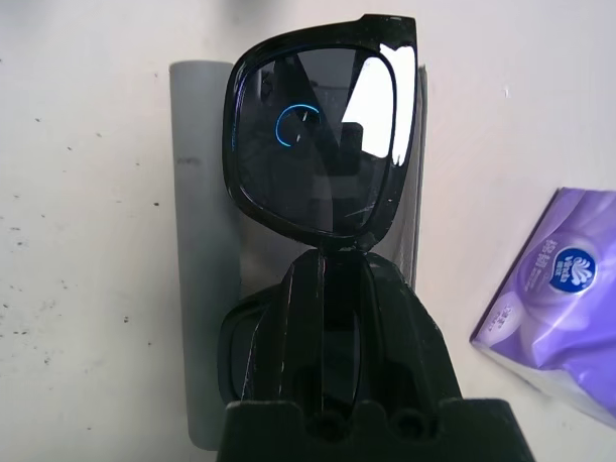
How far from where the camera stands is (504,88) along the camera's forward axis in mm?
233

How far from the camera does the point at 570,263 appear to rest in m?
0.228

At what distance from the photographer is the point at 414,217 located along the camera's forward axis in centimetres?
14.9

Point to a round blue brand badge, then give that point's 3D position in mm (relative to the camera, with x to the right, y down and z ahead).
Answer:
(571,270), at (147, 22, 225)

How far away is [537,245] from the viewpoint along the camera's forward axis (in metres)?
0.251

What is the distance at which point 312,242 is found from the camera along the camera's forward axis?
0.374 ft

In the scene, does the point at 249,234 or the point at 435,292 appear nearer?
the point at 249,234

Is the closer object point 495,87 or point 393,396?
point 393,396

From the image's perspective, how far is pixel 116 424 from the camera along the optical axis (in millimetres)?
166

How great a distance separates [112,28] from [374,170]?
109mm

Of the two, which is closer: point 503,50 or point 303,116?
point 303,116

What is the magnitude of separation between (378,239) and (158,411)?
13.0 cm

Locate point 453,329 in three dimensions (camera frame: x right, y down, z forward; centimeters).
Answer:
(9.0, 6.1, 24.9)

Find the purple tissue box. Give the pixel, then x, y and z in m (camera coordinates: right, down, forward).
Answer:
(561, 316), at (0.137, 0.046, 0.217)

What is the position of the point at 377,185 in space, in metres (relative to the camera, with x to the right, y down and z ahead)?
(0.019, -0.012, 0.110)

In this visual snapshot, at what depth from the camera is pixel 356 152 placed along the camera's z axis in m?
0.108

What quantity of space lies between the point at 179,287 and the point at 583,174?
0.918 ft

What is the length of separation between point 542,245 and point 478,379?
99 mm

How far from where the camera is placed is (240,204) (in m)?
0.113
